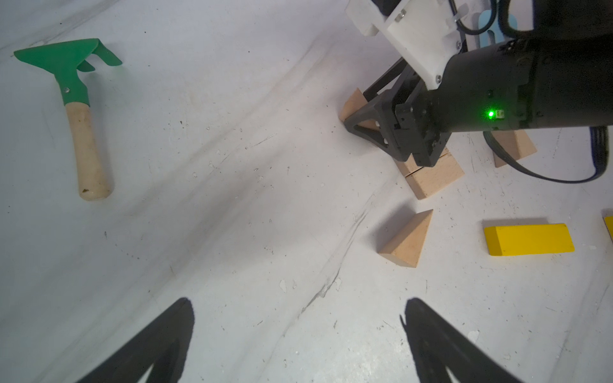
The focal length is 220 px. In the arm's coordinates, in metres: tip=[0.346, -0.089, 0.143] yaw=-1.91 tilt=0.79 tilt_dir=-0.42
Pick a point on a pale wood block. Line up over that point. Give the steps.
Pale wood block: at (401, 250)
Going straight down, the gripper lands at: (291, 285)
Offset right in the image ≈ 0.103 m
Offset up in the image ≈ 0.029 m
Image right, in the arm's axes = (cos(yaw), sin(yaw)) = (cos(-1.91), sin(-1.91)) = (-0.333, -0.943)
Image up, in the arm's axes = (-sin(yaw), cos(yaw)) = (0.943, -0.333)
Move = offset right · image right + offset up · image up = 0.103 · (-0.333, -0.943) + 0.029 · (0.943, -0.333) = (-0.007, -0.107) m
Target = tip + move = (0.346, -0.089) + (-0.007, -0.107) = (0.339, -0.196) m
Distance to move = √((-0.007)² + (-0.107)²) = 0.107 m
Lined up before moving (within 0.02 m)? 0.107 ≥ 0.02, so no
